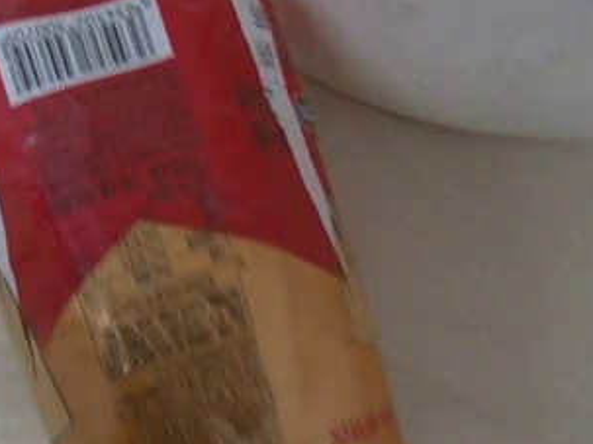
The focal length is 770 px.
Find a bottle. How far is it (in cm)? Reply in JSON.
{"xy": [122, 114], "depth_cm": 11.1}
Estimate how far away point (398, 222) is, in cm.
16.8
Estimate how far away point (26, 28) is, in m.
0.112
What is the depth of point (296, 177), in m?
0.120
